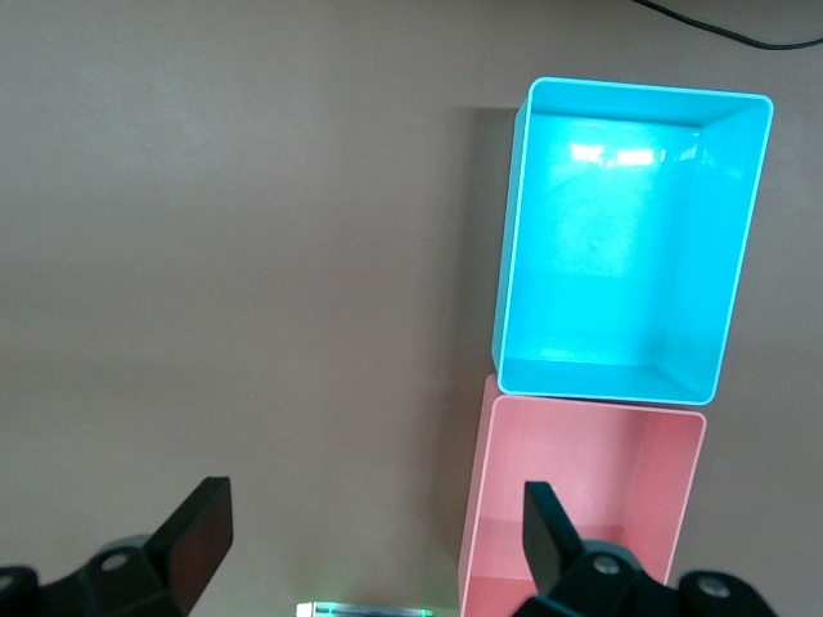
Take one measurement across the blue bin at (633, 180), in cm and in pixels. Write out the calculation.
Actual size ≈ 32.4 cm
Edges: (614, 399), (647, 86)
Size in the image = √((647 - 614)² + (399 - 86)²) = 315 px
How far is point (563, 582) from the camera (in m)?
0.10
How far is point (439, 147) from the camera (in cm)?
57.7
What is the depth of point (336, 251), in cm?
60.0
